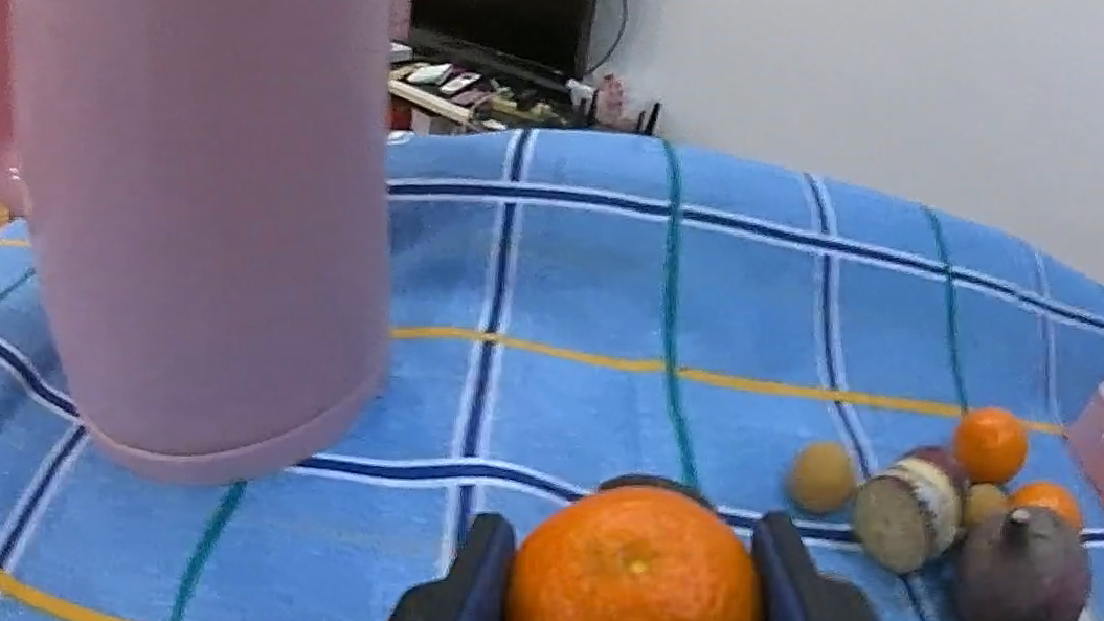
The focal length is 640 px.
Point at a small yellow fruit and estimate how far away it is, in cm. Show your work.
Location: (820, 477)
Opposite edges: (807, 511), (839, 445)
Size in the image = sqrt((839 - 807)^2 + (511 - 445)^2) = 73 px
Actual size: about 2.6 cm
Depth = focal length * actual size / size in the image = 640 * 2.6 / 73 = 22.8 cm
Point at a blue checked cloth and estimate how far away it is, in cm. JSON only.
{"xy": [554, 245], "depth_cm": 28.6}
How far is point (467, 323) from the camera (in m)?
0.27
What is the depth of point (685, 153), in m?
0.32
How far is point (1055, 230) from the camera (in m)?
1.12
